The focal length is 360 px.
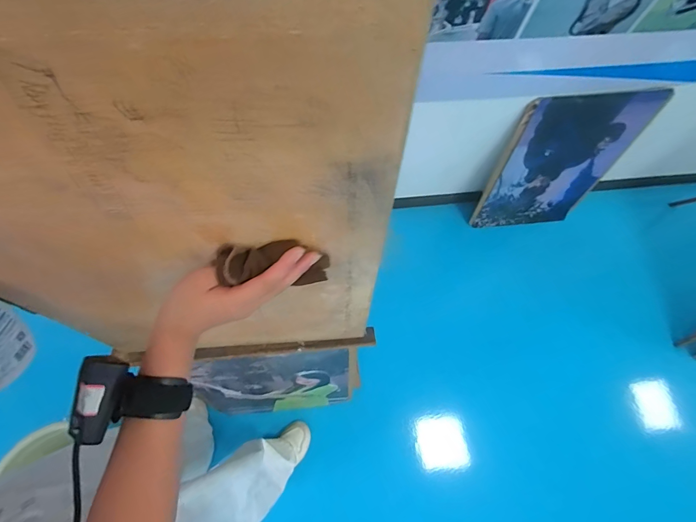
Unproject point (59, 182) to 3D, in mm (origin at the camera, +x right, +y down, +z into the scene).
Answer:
(-206, -56, 255)

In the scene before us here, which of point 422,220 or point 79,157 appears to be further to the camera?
point 422,220

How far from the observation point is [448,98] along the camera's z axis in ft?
3.10

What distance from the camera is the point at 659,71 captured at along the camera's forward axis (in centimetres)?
90.3

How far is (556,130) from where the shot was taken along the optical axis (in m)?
1.07

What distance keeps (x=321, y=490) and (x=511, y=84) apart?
1559 mm

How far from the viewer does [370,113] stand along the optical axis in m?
0.22

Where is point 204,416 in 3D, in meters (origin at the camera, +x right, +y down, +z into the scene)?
(-0.467, 0.507, 1.162)

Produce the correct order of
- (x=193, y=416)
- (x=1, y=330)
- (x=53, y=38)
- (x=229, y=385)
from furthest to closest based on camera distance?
1. (x=193, y=416)
2. (x=229, y=385)
3. (x=1, y=330)
4. (x=53, y=38)

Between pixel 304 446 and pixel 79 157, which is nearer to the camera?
pixel 79 157

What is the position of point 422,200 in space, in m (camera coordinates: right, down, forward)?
(0.308, -0.249, 1.474)

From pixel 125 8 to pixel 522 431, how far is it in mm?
1967

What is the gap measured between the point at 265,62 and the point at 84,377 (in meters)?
0.29

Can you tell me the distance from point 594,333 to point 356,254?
1.82 m

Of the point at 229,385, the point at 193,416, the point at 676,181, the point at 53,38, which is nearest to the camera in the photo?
the point at 53,38

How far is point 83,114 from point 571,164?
139.5cm

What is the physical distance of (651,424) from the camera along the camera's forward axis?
5.562 ft

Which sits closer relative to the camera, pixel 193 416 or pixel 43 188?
pixel 43 188

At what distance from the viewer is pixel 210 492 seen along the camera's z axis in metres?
0.58

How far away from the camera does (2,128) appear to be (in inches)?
8.32

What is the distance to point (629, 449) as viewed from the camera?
1484mm

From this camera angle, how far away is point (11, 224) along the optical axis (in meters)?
0.30

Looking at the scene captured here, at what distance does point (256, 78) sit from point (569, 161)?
1.32 meters
